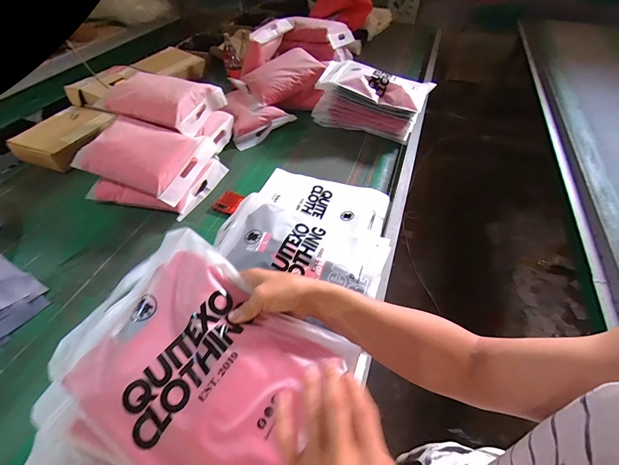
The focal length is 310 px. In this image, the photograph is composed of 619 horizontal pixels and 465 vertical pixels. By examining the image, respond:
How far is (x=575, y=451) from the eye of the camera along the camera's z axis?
0.228 meters

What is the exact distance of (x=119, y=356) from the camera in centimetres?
37.0

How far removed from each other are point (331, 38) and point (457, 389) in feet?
4.187

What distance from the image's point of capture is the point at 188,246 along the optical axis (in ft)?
1.489

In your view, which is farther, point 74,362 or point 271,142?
point 271,142

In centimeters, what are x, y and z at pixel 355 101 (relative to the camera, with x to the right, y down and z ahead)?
(15.7, -44.9, 105.1)

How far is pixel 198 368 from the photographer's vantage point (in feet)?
1.187

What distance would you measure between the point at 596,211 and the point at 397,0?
2.220 meters

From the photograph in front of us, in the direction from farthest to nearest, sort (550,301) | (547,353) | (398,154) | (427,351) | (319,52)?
(550,301)
(319,52)
(398,154)
(427,351)
(547,353)

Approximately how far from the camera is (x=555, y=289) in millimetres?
1657

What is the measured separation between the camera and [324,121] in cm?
114.5

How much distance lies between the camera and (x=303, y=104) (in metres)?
1.213

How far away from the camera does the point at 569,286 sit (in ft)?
5.497

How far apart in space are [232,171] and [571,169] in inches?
42.67

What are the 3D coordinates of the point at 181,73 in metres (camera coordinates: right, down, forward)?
(-0.582, -0.718, 1.384)

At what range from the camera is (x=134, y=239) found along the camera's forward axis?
80.3 cm

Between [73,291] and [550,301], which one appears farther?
[550,301]

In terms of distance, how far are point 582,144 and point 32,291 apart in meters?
1.697

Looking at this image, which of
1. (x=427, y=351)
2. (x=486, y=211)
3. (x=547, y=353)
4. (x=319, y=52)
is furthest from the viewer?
(x=486, y=211)

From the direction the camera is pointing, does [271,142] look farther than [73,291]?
Yes

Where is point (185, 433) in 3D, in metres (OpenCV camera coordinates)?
(-0.133, 0.216, 0.329)

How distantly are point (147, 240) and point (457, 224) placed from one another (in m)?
1.827

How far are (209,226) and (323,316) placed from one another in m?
0.523
